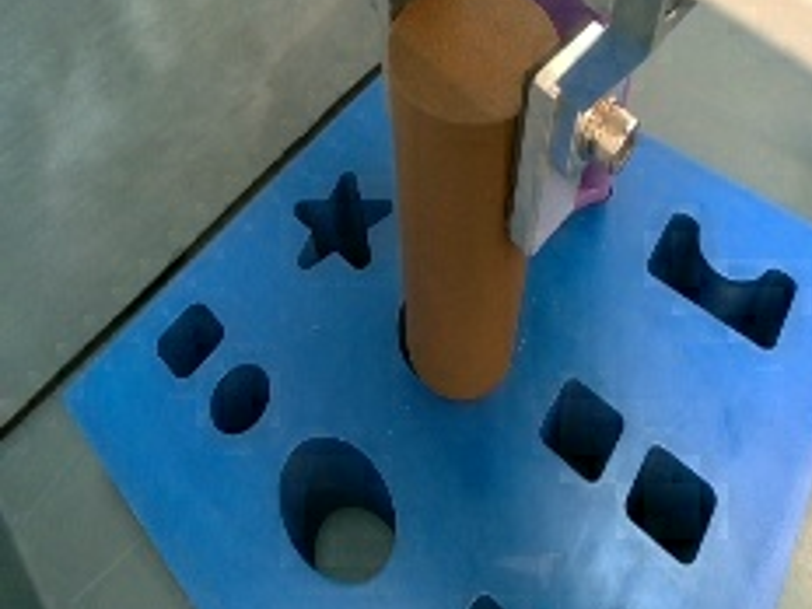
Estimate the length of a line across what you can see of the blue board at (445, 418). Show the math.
Real size ≈ 25.9 cm
Edge pixels: (101, 350), (809, 490)
Size in pixels = √((809 − 101)² + (490 − 350)²) = 722 px
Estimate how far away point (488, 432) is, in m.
0.19
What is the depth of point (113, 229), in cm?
28.6
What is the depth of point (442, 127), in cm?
11.7
